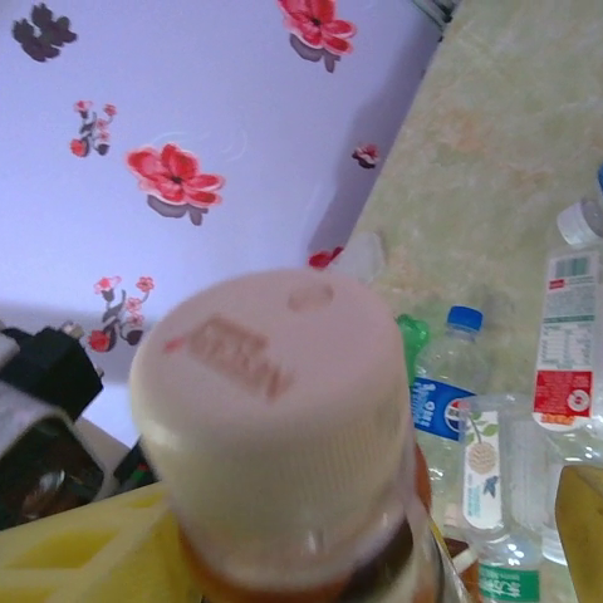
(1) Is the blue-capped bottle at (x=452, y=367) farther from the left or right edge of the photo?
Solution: left
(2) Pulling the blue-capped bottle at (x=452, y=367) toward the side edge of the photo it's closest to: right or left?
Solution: right
